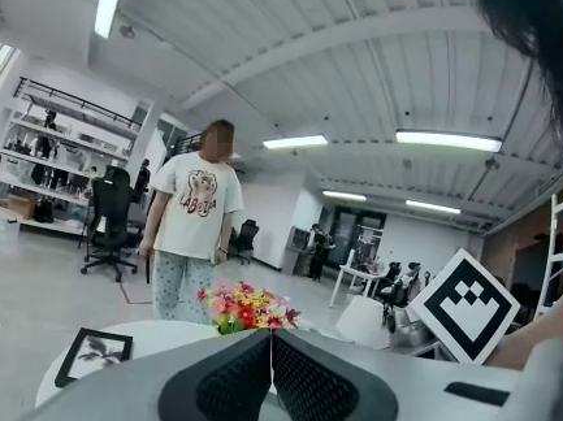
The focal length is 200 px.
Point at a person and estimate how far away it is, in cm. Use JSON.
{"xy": [193, 221], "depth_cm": 103.8}
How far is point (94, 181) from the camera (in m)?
1.52
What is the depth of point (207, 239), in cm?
109.1
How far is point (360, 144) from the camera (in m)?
2.95
